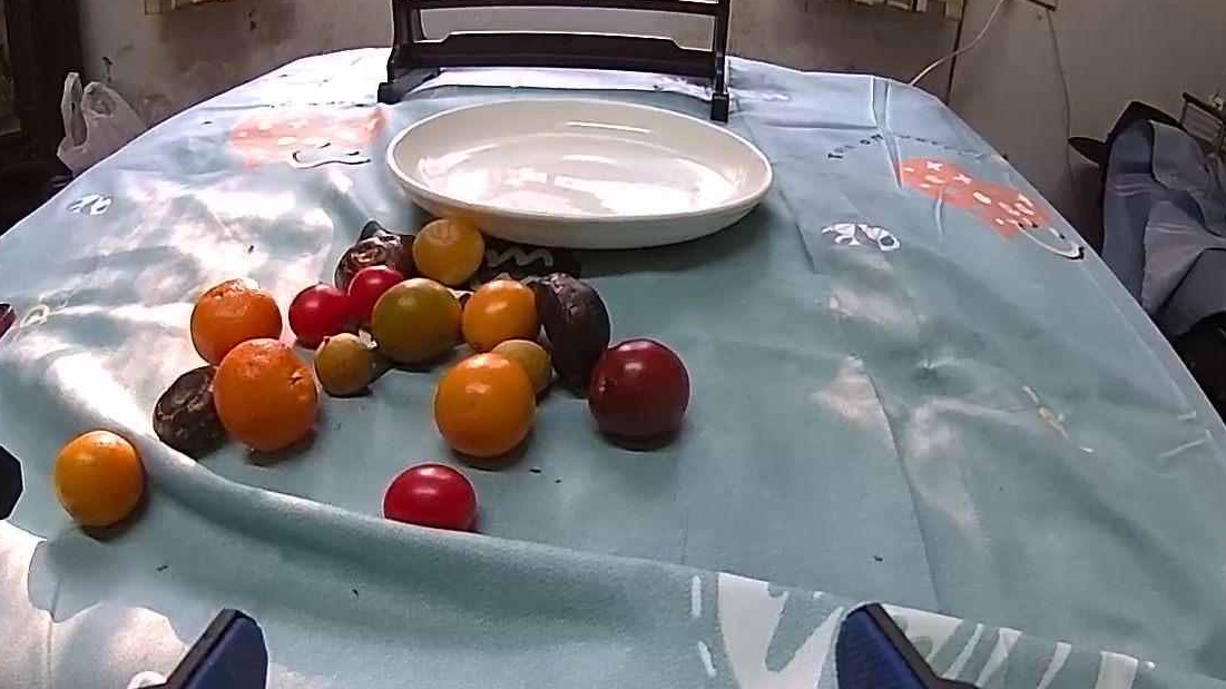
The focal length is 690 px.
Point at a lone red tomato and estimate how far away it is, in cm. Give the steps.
Pixel: (431, 496)
Opposite edges: (388, 487), (478, 504)
Size in pixels = sqrt((478 - 388)^2 + (504 - 487)^2) = 92 px
Real size ≈ 3.1 cm
Distance from the camera = focal length * real size / size in pixels = 690 * 3.1 / 92 = 23.2 cm
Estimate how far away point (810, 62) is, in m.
1.13
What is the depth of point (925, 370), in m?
0.29
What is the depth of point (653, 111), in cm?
51.9
